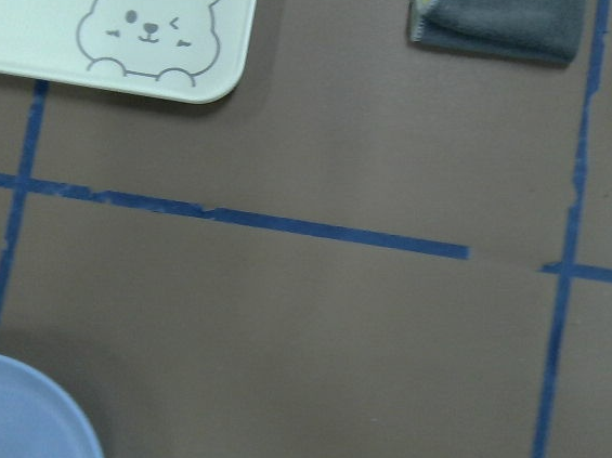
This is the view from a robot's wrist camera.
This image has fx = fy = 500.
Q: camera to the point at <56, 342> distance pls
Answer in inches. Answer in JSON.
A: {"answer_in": 14.0}
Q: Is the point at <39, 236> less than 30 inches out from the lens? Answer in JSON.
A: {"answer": true}
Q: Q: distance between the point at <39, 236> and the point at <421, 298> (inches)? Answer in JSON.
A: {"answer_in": 10.8}
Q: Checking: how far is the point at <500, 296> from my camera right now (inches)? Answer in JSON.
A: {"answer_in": 14.0}
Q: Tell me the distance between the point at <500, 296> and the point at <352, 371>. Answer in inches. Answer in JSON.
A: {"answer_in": 4.7}
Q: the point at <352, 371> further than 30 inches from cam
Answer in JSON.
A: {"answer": false}
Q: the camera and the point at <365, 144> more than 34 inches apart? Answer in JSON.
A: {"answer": false}
